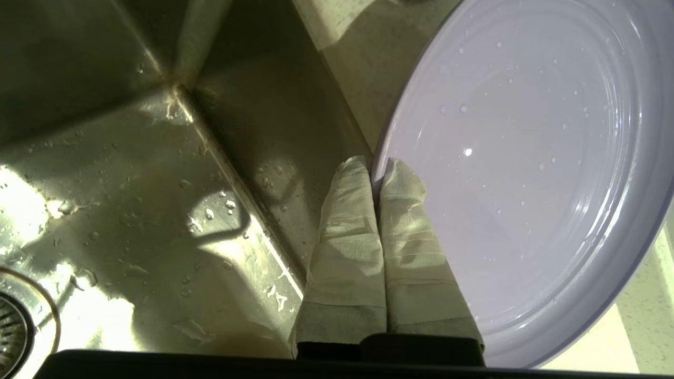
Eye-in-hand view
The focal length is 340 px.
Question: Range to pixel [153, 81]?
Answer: 0.312 m

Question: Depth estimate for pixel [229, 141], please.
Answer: 0.334 m

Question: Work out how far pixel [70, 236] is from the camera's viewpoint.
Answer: 0.284 m

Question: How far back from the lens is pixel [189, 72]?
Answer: 0.312 m

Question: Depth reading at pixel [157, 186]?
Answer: 0.315 m

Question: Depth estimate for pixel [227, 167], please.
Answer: 0.336 m

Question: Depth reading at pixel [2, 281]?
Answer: 0.261 m

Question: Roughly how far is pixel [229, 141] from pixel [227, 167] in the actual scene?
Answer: 0.026 m

